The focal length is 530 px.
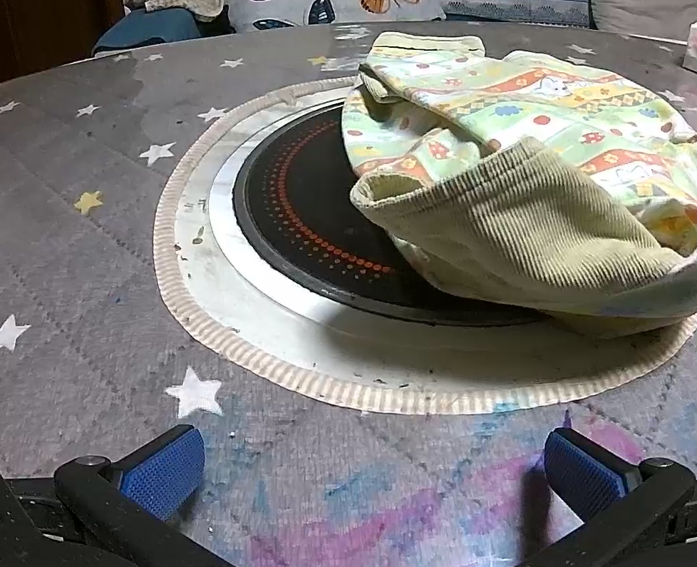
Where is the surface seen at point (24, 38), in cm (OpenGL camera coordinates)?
(-137.7, 103.8, -176.2)

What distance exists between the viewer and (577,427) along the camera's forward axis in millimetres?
162

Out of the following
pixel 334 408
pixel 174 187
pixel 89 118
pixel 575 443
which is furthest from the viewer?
pixel 89 118

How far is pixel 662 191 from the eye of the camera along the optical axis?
0.618 feet

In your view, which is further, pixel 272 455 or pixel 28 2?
pixel 28 2

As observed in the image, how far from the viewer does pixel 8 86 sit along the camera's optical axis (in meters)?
0.50

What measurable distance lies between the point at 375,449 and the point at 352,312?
6.5 cm

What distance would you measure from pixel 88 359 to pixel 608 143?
247mm

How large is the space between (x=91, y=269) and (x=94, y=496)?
178 mm

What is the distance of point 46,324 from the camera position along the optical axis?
0.21m

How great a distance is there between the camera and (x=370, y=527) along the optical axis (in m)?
0.14

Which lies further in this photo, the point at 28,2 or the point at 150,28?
the point at 28,2

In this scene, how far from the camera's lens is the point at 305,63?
0.43m

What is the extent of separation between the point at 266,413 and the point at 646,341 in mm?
149

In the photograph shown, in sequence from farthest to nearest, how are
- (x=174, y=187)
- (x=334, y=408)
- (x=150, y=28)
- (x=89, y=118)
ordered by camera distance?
(x=150, y=28) > (x=89, y=118) > (x=174, y=187) > (x=334, y=408)

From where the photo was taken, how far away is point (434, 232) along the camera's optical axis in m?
0.15

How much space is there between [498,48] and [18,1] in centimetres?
215.3

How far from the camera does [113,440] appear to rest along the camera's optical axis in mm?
165

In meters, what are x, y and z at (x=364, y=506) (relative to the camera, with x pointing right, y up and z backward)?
(0.004, -0.066, -0.147)

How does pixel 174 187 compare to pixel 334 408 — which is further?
pixel 174 187

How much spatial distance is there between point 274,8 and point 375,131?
3.960ft

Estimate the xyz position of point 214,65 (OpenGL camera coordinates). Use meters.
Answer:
(-0.124, 0.200, -0.448)

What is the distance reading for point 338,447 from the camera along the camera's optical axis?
0.535 feet
